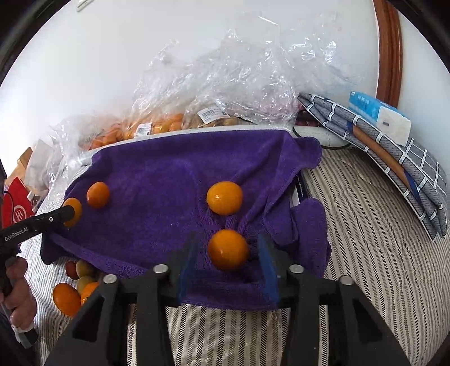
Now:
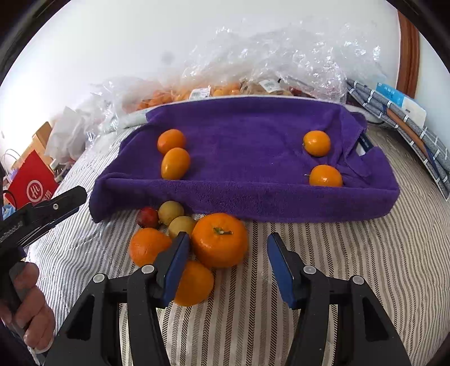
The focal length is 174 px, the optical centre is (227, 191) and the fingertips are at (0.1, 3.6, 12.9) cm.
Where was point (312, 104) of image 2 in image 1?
[248, 135]
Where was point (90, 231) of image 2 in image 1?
[46, 270]
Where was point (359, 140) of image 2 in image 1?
[295, 184]
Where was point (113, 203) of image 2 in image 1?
[57, 251]
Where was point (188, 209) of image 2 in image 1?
[96, 269]
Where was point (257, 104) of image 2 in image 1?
[185, 143]
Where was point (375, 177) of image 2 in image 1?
[302, 244]
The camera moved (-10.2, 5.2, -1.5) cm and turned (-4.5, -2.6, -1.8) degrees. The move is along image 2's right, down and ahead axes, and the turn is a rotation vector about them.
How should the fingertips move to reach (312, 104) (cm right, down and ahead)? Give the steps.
Match in image 1: (248, 135)
Lens distortion: too large to triangulate
Estimated depth ≈ 24.0 cm
Right of the camera ≈ 14.4 cm
Down from the camera ≈ -14.5 cm
From the fingertips = (right, down, depth) − fingertips = (14.4, -14.5, 24.0) − (0.1, 3.6, 12.9) = (14.3, -18.1, 11.1) cm
Between the fingers? no
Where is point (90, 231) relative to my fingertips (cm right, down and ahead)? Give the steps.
Match in image 1: (46, 270)
Lens distortion: too large to triangulate
Estimated depth ≈ 16.7 cm
Right of the camera ≈ -17.5 cm
Down from the camera ≈ 5.2 cm
From the fingertips = (right, down, depth) − fingertips = (-17.5, 5.2, 16.7) − (0.1, 3.6, 12.9) = (-17.6, 1.6, 3.8) cm
Between the fingers? no
